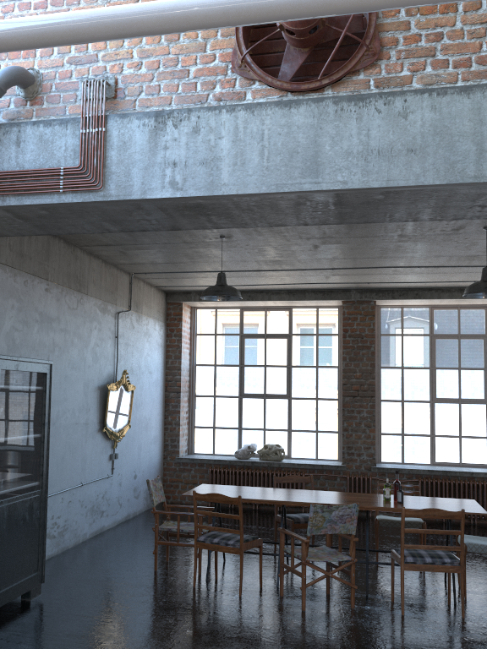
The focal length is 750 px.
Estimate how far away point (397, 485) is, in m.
8.082
